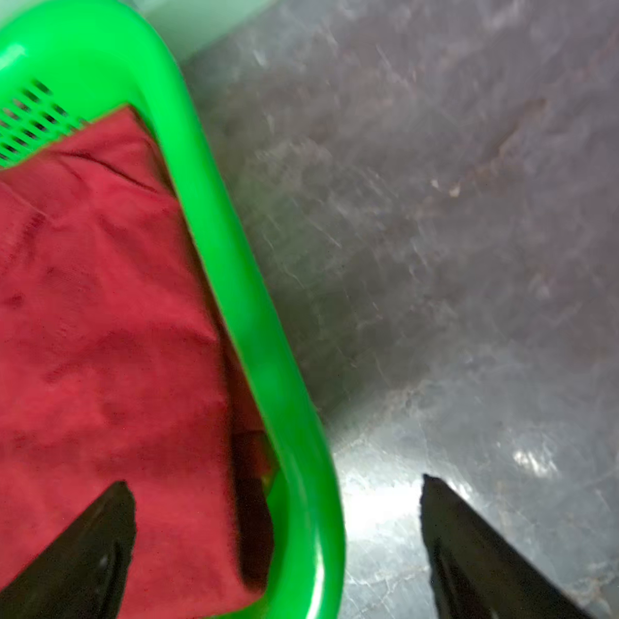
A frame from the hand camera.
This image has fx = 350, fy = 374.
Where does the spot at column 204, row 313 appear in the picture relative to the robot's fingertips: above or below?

In the picture, the spot at column 204, row 313 is above the robot's fingertips.

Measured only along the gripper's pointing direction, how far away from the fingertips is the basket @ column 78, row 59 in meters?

0.137 m more.

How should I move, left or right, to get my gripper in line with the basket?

left

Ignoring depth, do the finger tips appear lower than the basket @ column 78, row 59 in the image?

Yes.

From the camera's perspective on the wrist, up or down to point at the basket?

Up.

